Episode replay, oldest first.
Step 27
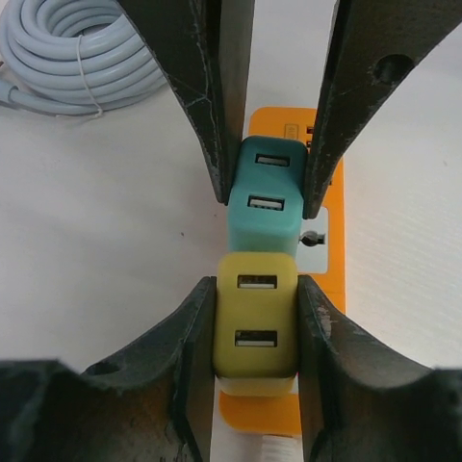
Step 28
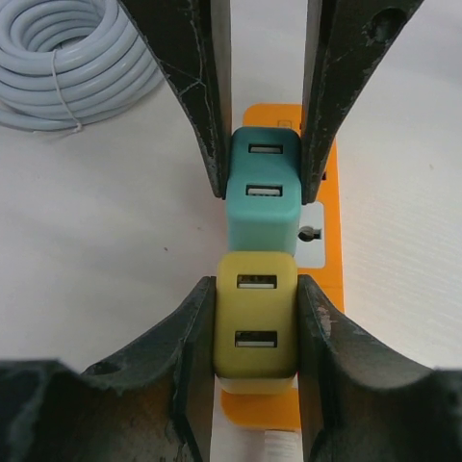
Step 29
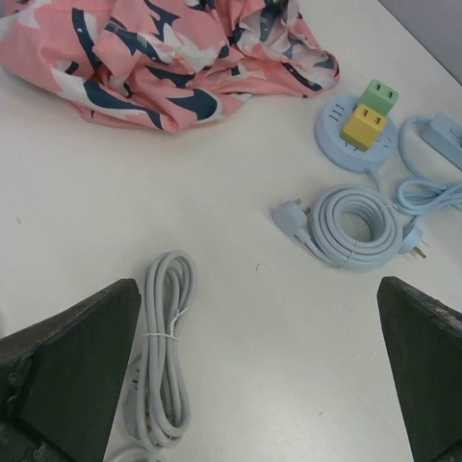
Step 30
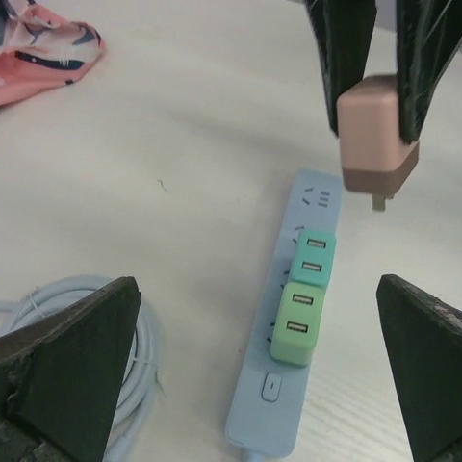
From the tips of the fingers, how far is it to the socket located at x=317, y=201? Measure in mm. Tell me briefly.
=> It's 215 millimetres.
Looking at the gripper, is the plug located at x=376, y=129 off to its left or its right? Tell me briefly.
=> Looks like right.
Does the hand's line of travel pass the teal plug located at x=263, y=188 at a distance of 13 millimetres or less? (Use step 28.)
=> no
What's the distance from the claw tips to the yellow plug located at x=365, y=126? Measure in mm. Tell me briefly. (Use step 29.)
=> My estimate: 397 millimetres.
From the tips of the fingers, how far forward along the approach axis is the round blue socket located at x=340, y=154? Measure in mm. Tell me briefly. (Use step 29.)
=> 331 millimetres from the fingertips.
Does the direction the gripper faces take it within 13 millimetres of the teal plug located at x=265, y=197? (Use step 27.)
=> no
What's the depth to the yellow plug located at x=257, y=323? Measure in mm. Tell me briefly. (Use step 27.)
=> The camera is 122 millimetres from the yellow plug located at x=257, y=323.
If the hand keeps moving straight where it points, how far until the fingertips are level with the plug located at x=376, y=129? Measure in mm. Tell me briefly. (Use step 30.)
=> About 61 millimetres.
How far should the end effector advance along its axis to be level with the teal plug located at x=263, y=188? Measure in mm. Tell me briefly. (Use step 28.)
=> 21 millimetres forward.
